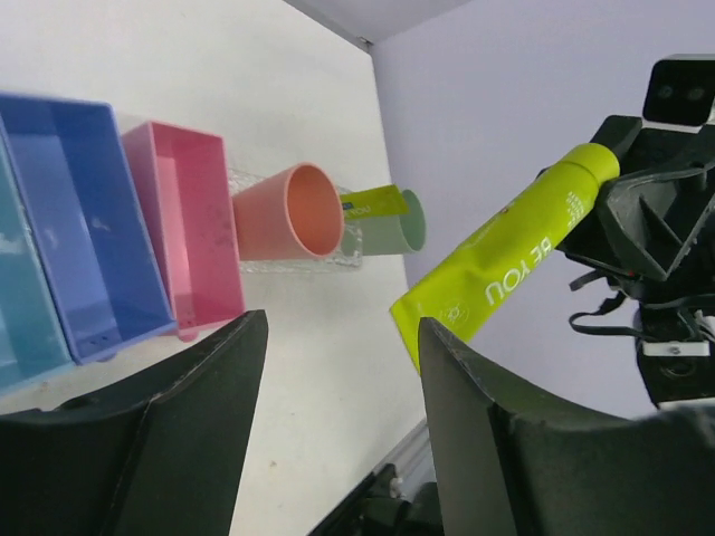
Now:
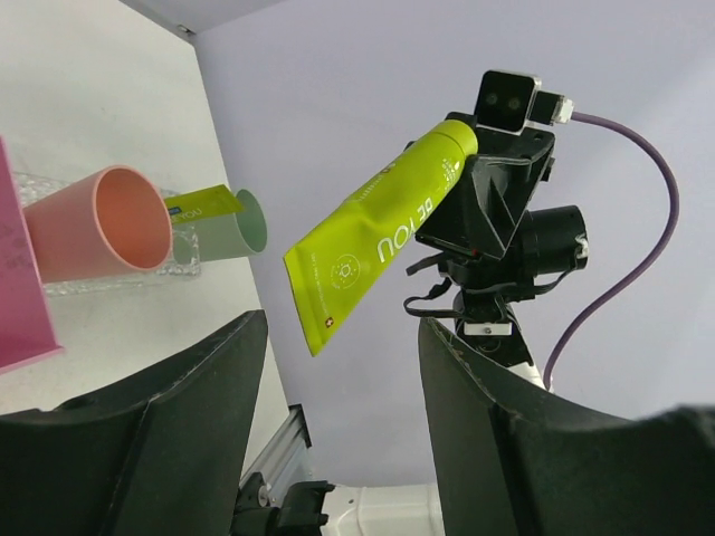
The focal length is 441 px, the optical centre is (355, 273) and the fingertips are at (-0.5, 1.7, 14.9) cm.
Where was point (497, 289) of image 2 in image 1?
[680, 304]
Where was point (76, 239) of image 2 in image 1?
[269, 225]
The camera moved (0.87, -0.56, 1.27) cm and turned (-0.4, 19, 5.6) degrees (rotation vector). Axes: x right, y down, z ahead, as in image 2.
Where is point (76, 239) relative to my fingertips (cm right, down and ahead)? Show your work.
Same point in image 1: (269, 225)
Lens distortion: small, but the point shifts too little to triangulate reliably
Depth by eye ≈ 31.9 cm
Right of the camera ≈ -20.4 cm
Down from the camera ≈ -2.5 cm
Offset = (right, down, depth) - fingertips = (-20.4, -2.5, 31.9) - (-0.5, 1.7, 14.9) = (-19.9, -4.2, 17.0) cm
If I closed now, would that point be between the fingertips? no
